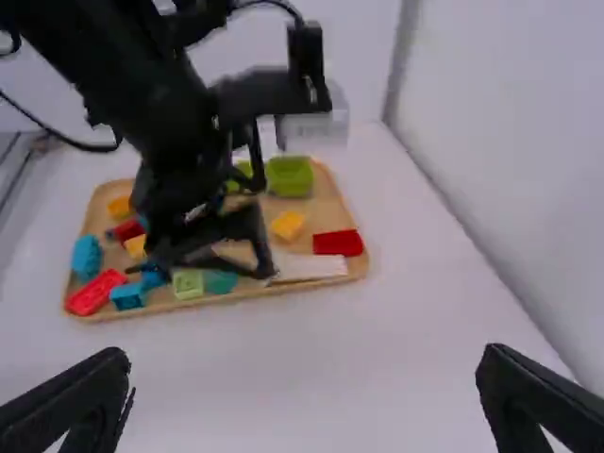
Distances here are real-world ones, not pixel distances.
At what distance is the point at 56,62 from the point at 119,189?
461 mm

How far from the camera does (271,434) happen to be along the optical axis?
1.139ft

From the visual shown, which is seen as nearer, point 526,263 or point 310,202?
point 526,263

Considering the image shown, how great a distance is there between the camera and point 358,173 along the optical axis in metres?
0.659

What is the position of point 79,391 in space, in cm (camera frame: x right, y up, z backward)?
(-4.6, -3.3, -7.5)

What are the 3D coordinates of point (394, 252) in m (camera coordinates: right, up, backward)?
(0.128, -0.030, -0.524)

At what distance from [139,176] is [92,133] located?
21.82 inches

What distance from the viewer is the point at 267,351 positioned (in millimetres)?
408

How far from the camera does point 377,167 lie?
0.677 meters

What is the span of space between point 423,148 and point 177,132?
577 millimetres

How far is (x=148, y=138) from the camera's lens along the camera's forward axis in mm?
208

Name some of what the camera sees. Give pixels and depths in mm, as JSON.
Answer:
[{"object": "green block", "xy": [290, 176], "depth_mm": 604}, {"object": "red block", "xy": [338, 243], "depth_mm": 499}, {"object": "wooden tray", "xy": [209, 300], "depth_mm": 441}]

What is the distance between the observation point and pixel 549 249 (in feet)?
1.452

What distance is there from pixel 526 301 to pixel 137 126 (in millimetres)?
502

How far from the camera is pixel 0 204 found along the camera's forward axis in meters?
0.547

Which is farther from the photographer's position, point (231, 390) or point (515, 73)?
point (515, 73)

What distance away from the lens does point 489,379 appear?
0.090 metres

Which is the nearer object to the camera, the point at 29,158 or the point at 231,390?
the point at 231,390
